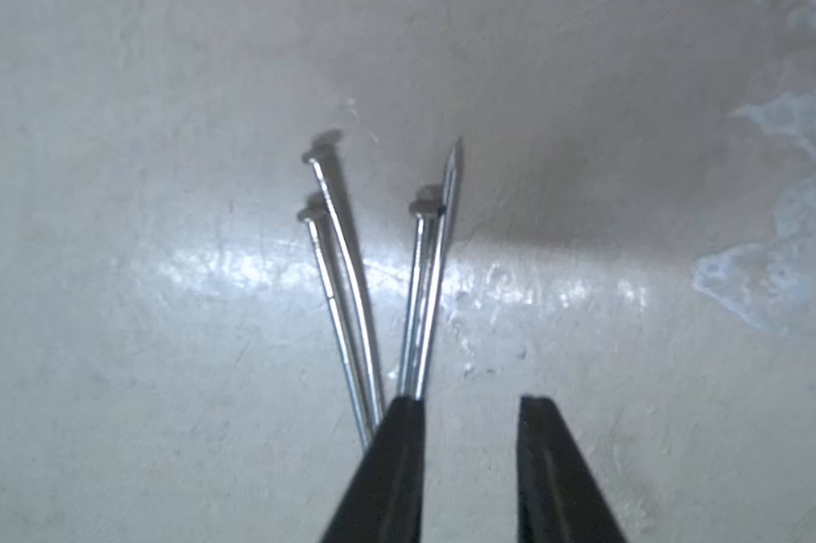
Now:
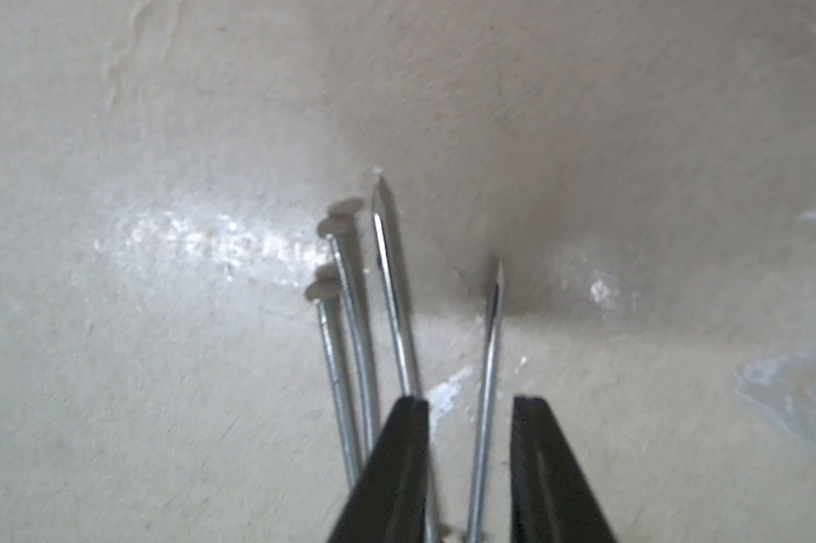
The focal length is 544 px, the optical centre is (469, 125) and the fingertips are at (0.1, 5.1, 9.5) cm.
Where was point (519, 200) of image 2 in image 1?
[477, 118]
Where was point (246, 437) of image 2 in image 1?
[257, 360]
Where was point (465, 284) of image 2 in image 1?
[437, 199]
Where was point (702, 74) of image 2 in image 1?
out of view
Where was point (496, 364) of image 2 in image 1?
[471, 274]
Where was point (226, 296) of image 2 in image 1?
[230, 228]
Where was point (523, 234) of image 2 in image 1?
[484, 150]
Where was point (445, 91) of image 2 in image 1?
[403, 25]
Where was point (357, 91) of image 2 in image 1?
[327, 33]
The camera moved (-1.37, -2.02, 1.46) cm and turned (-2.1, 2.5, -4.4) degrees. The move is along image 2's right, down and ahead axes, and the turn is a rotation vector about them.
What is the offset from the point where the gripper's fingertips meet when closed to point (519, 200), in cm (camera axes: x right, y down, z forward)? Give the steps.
Match in image 1: (477, 118)
Lens distortion: small
With the camera's turn undone = (477, 118) rotated by (2.1, -2.5, 4.4) degrees = (455, 98)
Shift in y = 98 − 200 = -102 px
Pixels from centre = 98 − 125 = -27 px
Depth = (focal length × move down − pixels from centre × move ahead) / shift = (544 × (-2.02) − (-27) × 1.46) / (-102) = (-1098.88 − (-39.42)) / (-102) = -1059.46 / (-102) = 10.4 cm
Right of the camera = (x − centre x) × depth / focal length = (519 − 469) × 10.4 / 544 = 1.0 cm
Down from the camera = (y − centre y) × depth / focal length = (200 − 125) × 10.4 / 544 = 1.4 cm
From the fingertips = (right, down, depth) − fingertips = (1.0, 1.4, 10.4) − (0.1, 5.1, 9.5) = (0.9, -3.7, 0.9) cm
Between the fingers? no
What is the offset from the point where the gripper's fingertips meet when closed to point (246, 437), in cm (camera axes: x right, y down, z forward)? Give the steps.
Match in image 1: (257, 360)
Lens distortion: small
With the camera's turn undone = (257, 360) rotated by (2.1, -2.5, 4.4) degrees = (216, 323)
Shift in y = 323 − 437 = -114 px
Pixels from centre = 323 − 125 = 198 px
Depth = (focal length × move down − pixels from centre × move ahead) / shift = (544 × (-2.02) − 198 × 1.46) / (-114) = (-1098.88 − 289.08) / (-114) = -1387.96 / (-114) = 12.2 cm
Right of the camera ≈ -5.0 cm
Down from the camera ≈ 6.6 cm
From the fingertips = (right, down, depth) − fingertips = (-5.0, 6.6, 12.2) − (0.1, 5.1, 9.5) = (-5.1, 1.5, 2.7) cm
Between the fingers? no
